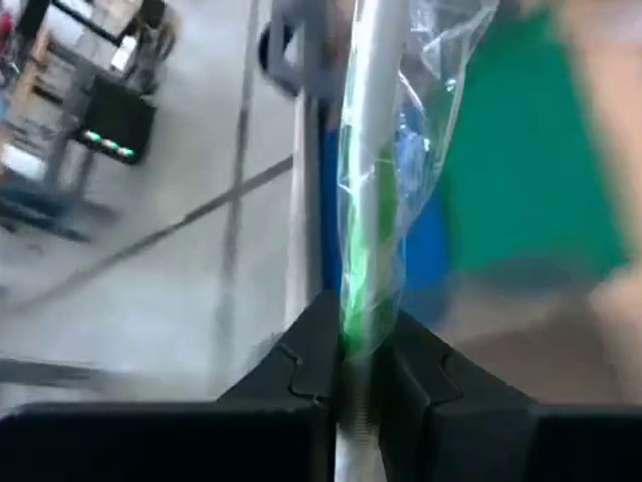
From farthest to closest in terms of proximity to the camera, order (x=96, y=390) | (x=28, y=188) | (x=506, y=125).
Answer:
1. (x=28, y=188)
2. (x=96, y=390)
3. (x=506, y=125)

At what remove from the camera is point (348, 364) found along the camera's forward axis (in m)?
0.082

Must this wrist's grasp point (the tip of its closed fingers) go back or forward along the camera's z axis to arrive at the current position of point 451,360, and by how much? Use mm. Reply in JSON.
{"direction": "back", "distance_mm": 37}

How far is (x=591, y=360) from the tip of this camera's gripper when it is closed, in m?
0.172

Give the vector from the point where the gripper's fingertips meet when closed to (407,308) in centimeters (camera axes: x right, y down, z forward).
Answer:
(5.1, 2.7, 19.2)

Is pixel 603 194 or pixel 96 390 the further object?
pixel 96 390

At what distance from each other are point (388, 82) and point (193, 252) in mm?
2425

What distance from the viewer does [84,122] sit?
120.74 inches

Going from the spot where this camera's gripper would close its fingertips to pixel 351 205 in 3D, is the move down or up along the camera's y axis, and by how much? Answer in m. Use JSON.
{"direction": "up", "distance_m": 0.026}

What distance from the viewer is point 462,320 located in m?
0.272

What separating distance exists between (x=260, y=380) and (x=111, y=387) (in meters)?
2.905

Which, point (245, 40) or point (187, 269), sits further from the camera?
point (245, 40)

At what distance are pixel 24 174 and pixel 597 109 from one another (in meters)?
3.590

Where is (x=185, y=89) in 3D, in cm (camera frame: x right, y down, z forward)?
(-102.8, -114.7, 326.2)

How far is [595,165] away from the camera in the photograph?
0.805 ft

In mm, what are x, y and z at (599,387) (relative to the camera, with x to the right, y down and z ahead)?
(137, 72, 211)

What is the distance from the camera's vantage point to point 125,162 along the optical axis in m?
3.374

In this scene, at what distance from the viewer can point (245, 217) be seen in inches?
83.35

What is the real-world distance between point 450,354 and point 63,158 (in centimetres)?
366.4

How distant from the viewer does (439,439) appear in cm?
5.4

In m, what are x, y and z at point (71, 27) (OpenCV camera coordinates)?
(-2.027, -1.732, 3.478)

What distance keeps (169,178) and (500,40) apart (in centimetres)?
289.0

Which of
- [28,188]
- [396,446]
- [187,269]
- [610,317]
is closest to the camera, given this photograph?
[396,446]

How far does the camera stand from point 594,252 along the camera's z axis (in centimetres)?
23.2

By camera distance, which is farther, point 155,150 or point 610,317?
point 155,150

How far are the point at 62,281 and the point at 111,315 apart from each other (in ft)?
4.247

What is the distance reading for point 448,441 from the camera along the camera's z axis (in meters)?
0.052
